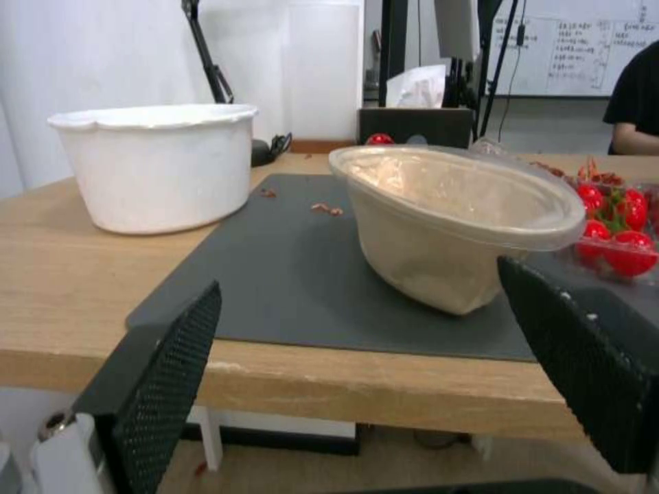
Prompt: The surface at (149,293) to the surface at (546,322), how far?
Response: 28.2 cm

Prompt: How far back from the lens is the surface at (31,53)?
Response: 81.2 cm

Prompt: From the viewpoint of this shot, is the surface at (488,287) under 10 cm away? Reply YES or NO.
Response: NO

